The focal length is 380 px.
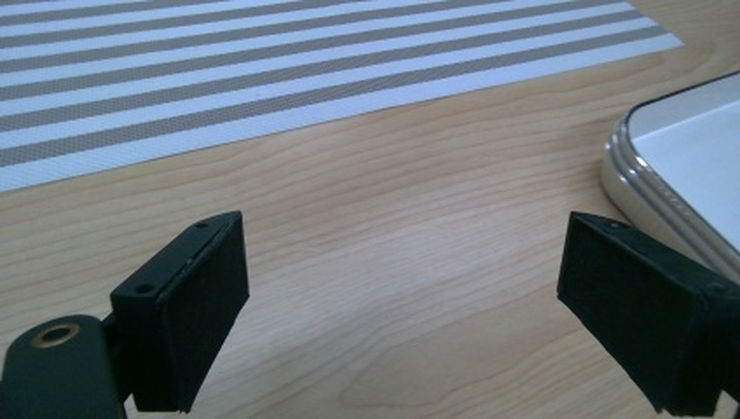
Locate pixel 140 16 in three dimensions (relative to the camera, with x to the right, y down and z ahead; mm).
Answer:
(-143, -120, 233)

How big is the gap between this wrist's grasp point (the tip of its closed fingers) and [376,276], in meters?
0.047

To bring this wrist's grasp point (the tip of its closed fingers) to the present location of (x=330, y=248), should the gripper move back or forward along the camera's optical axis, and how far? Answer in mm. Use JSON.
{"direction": "forward", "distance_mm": 47}

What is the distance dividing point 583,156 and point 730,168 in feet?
0.251

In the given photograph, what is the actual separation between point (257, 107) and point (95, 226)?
9.3 centimetres

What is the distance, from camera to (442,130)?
20.4 cm

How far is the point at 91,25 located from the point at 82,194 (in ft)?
0.421

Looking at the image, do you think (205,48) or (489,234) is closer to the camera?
(489,234)

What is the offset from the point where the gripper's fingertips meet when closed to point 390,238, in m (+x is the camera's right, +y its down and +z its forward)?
(-0.001, 0.005, 0.052)

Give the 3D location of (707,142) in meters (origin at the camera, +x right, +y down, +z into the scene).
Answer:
(0.187, -0.037, 0.208)

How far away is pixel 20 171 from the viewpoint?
0.546 ft

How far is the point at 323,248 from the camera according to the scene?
0.160 metres

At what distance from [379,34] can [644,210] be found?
18.1cm

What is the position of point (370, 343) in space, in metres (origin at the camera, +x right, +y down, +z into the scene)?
(0.000, 0.050, 0.141)

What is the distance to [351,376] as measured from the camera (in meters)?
0.134

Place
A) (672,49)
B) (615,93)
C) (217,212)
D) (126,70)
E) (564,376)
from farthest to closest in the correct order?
(672,49) → (615,93) → (126,70) → (217,212) → (564,376)

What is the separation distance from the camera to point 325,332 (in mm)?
142

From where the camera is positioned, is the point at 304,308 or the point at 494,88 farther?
the point at 494,88

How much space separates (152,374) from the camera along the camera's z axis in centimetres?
6.4

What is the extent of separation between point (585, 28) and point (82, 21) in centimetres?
33.2

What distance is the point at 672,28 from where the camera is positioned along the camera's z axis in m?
0.283

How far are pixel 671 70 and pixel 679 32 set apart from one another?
55 millimetres

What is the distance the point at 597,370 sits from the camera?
14.3 cm

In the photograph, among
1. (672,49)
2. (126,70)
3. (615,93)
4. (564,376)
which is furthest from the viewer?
(672,49)

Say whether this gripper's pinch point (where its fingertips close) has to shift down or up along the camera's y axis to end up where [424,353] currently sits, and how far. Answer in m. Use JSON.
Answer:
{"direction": "down", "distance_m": 0.046}

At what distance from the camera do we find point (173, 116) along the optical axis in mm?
192

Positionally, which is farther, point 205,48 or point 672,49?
point 672,49
